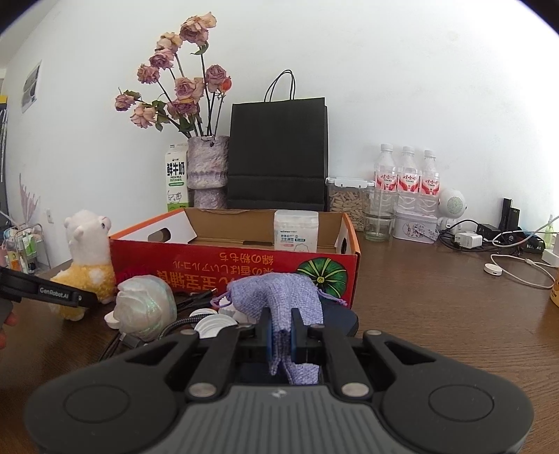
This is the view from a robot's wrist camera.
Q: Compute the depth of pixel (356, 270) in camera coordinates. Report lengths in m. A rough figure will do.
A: 0.26 m
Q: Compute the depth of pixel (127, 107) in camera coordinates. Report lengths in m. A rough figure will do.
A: 0.59 m
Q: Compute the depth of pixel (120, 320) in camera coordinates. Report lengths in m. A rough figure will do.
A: 0.20 m
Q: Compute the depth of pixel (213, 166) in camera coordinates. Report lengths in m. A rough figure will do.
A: 0.65 m
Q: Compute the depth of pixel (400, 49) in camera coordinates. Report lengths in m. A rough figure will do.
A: 0.51 m
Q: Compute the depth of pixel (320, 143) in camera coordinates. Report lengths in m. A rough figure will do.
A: 0.56 m
